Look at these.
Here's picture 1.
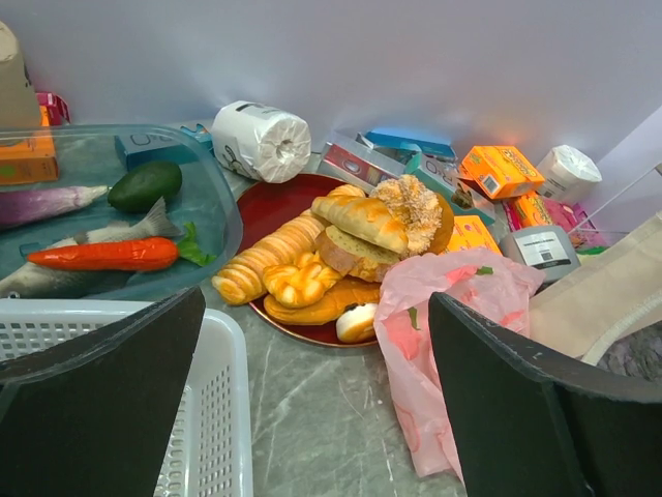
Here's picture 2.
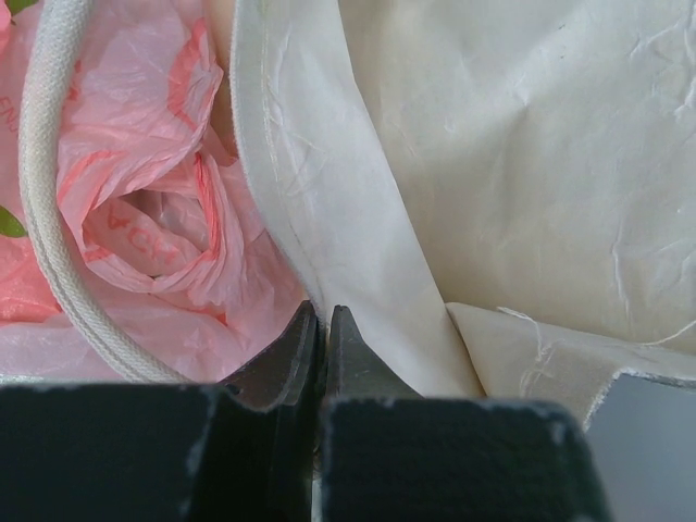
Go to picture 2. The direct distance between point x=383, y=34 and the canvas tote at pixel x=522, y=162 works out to 5 in.
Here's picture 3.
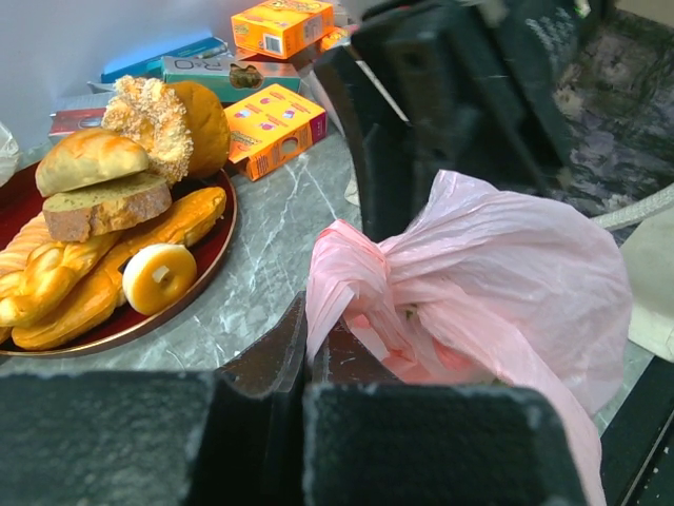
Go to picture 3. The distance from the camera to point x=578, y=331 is 5 in.
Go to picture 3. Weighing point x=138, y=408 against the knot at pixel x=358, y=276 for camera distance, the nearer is point x=138, y=408.
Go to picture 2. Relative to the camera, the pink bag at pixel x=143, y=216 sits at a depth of 10 in.
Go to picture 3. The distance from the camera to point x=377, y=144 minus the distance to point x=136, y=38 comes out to -16 in.
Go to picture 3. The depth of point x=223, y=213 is 18 in.
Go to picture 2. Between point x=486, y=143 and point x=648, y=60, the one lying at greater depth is point x=486, y=143.
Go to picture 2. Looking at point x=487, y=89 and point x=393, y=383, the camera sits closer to point x=393, y=383.
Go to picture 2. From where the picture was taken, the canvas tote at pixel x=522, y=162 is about 11 in away.
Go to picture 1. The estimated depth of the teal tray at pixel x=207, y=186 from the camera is 21 in.
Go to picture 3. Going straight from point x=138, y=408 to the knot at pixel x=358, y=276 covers 3 in.
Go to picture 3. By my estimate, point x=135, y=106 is 16 in from the camera.
